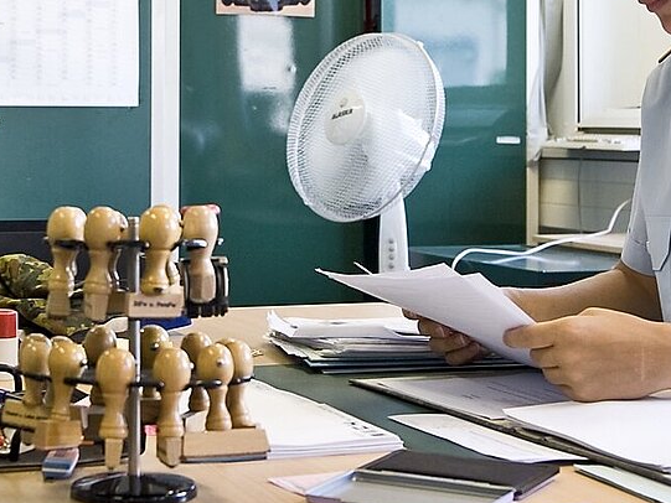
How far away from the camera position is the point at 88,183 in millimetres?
4363

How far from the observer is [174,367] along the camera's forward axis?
963mm

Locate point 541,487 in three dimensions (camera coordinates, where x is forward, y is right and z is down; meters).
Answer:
(1.04, 0.13, 0.15)

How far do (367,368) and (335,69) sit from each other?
1.17 m

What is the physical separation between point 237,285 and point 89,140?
1.78 ft

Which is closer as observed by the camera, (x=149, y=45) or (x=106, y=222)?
(x=106, y=222)

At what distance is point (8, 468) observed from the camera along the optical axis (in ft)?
3.62

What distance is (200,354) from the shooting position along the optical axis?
100 cm

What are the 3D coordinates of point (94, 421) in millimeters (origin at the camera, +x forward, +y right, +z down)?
(973, -141, 100)

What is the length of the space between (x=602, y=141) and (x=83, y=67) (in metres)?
1.38

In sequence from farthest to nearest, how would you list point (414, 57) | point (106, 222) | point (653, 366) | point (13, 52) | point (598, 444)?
1. point (13, 52)
2. point (414, 57)
3. point (653, 366)
4. point (598, 444)
5. point (106, 222)

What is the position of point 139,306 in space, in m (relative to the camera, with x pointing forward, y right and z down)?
(0.98, -0.11, 0.03)

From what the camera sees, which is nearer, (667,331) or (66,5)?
(667,331)

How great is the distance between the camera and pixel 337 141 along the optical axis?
2.75 metres

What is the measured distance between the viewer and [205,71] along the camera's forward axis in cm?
446

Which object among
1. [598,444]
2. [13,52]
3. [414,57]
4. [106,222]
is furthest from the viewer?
[13,52]

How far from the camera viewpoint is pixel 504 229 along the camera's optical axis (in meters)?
4.68

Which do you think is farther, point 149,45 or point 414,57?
point 149,45

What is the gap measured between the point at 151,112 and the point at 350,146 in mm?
1761

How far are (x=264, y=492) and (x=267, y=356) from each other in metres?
0.74

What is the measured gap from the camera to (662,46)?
4815 mm

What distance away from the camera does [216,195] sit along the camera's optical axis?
446cm

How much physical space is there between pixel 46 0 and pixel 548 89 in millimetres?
1511
